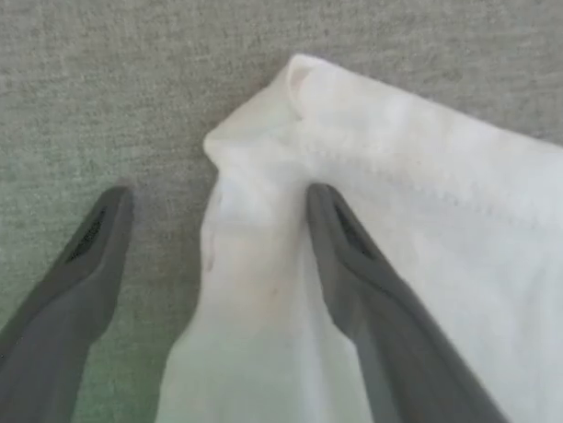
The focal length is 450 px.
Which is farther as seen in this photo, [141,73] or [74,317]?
[141,73]

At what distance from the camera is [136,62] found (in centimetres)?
10.6

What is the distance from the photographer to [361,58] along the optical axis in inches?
4.64

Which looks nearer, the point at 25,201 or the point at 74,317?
the point at 74,317

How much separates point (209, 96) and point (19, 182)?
2.09 inches

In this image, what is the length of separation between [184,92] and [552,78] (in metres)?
0.10

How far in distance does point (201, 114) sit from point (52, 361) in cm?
6.8

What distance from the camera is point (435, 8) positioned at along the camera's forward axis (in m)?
0.12

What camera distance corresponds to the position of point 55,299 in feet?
0.23

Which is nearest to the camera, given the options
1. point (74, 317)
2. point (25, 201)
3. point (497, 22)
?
point (74, 317)

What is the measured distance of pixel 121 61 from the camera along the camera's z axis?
0.10 m

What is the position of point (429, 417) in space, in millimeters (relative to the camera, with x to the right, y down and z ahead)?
(20, 28, 67)

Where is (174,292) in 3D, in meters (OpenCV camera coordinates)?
(-0.028, 0.021, 0.115)

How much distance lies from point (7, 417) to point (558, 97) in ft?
0.47

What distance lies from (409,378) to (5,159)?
0.10 m

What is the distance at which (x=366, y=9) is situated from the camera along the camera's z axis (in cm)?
11.7

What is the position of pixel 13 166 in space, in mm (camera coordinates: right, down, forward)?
(-67, -11, 102)

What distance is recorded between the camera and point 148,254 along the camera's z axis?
0.11 meters

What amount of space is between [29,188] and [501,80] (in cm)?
12.6

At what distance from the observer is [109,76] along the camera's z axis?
10.5 cm

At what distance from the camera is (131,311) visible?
0.372ft

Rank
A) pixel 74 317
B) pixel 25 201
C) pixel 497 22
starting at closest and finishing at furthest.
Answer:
1. pixel 74 317
2. pixel 25 201
3. pixel 497 22
